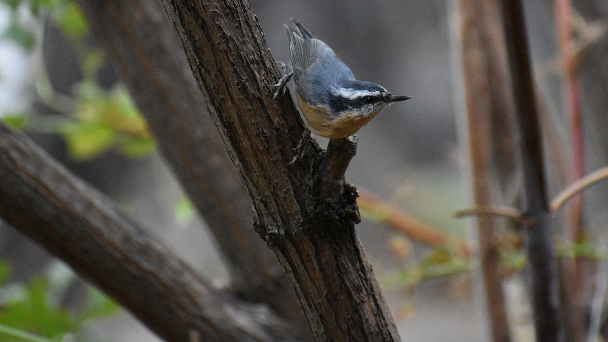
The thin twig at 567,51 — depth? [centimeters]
92.3 centimeters.
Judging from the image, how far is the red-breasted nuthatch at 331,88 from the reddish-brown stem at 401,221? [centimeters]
42.3 centimeters.
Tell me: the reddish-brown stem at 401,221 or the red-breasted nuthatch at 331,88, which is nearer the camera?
The red-breasted nuthatch.
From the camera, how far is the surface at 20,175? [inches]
27.7 inches.
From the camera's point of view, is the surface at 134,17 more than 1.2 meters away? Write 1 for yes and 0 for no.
0
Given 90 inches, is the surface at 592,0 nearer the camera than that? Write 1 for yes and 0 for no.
1
